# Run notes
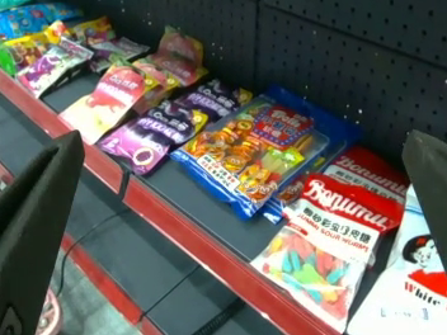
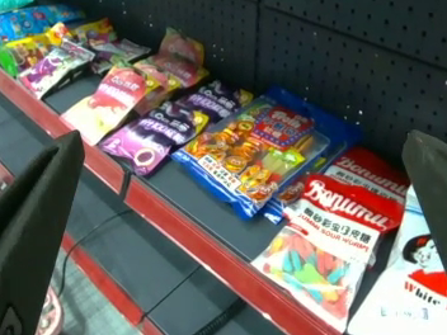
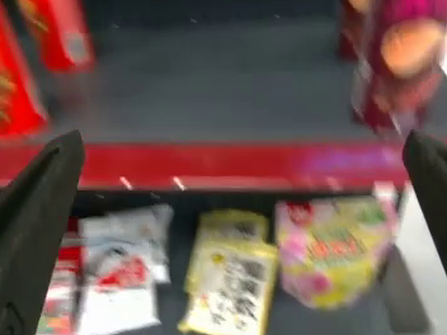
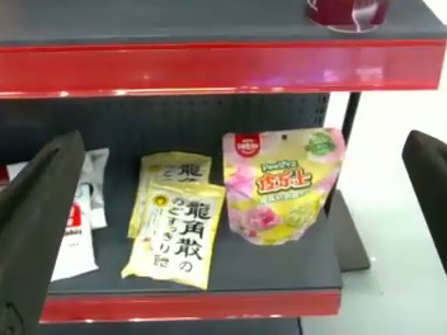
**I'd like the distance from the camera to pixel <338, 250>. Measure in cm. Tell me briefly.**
About 122.6 centimetres.

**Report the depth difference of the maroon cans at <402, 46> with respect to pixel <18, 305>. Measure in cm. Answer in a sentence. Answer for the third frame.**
The maroon cans at <402, 46> are 23.7 centimetres farther back.

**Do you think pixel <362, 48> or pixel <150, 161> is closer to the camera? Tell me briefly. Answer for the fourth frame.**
Looks like pixel <362, 48>.

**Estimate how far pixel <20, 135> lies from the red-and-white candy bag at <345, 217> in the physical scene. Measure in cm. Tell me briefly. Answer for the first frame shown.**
Best guess: 115.3 centimetres.

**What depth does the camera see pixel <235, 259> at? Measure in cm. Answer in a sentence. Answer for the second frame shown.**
The camera is 53.3 centimetres from pixel <235, 259>.

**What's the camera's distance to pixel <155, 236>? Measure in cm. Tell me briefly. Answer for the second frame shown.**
Maybe 104.0 centimetres.

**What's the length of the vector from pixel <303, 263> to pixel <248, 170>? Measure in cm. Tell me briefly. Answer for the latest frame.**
About 18.7 centimetres, straight-line.

